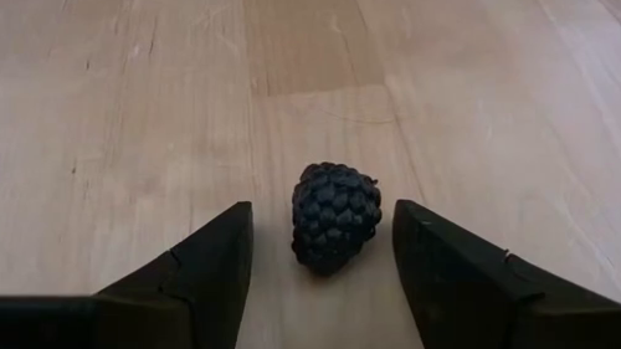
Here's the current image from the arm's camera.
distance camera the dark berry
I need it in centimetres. The depth is 9.3 cm.
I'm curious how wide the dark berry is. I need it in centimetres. 2.1 cm or so.
